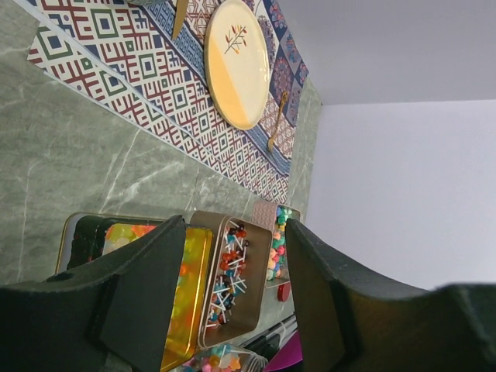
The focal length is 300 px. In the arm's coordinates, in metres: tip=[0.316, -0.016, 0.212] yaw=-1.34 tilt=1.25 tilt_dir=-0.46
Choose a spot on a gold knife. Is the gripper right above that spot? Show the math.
Gold knife: pixel (181, 12)
Where the gripper would land: (20, 200)
Offset right in the image ≈ 0.183 m
Offset up in the image ≈ 0.227 m
Image right, in the arm's axes = (cos(yaw), sin(yaw)) = (cos(-1.34), sin(-1.34)) = (0.229, -0.973)
Image up, in the arm's axes = (-sin(yaw), cos(yaw)) = (0.973, 0.229)
Move = offset right × image right + offset up × image up = 0.183 × (0.229, -0.973) + 0.227 × (0.973, 0.229) = (0.263, -0.126) m
Target = tip + move = (0.316, -0.016) + (0.263, -0.126) = (0.579, -0.142) m
Distance to move = √(0.263² + (-0.126)²) = 0.292 m
Lined up (within 0.02 m)? 0.292 ≥ 0.02, so no
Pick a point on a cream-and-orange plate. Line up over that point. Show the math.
Cream-and-orange plate: pixel (236, 60)
Where the gripper would land: (20, 200)
Offset right in the image ≈ 0.318 m
Offset up in the image ≈ 0.208 m
Image right, in the arm's axes = (cos(yaw), sin(yaw)) = (cos(-1.34), sin(-1.34)) = (0.229, -0.973)
Image up, in the arm's axes = (-sin(yaw), cos(yaw)) = (0.973, 0.229)
Move = offset right × image right + offset up × image up = 0.318 × (0.229, -0.973) + 0.208 × (0.973, 0.229) = (0.275, -0.262) m
Target = tip + move = (0.316, -0.016) + (0.275, -0.262) = (0.591, -0.278) m
Distance to move = √(0.275² + (-0.262)²) = 0.380 m
Already lined up (within 0.02 m)? 0.380 ≥ 0.02, so no
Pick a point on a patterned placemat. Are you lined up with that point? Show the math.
Patterned placemat: pixel (111, 49)
Where the gripper would land: (20, 200)
Offset right in the image ≈ 0.081 m
Offset up in the image ≈ 0.145 m
Image right, in the arm's axes = (cos(yaw), sin(yaw)) = (cos(-1.34), sin(-1.34)) = (0.229, -0.973)
Image up, in the arm's axes = (-sin(yaw), cos(yaw)) = (0.973, 0.229)
Move = offset right × image right + offset up × image up = 0.081 × (0.229, -0.973) + 0.145 × (0.973, 0.229) = (0.160, -0.046) m
Target = tip + move = (0.316, -0.016) + (0.160, -0.046) = (0.476, -0.062) m
Distance to move = √(0.160² + (-0.046)²) = 0.166 m
Lined up (within 0.02 m)? 0.166 ≥ 0.02, so no
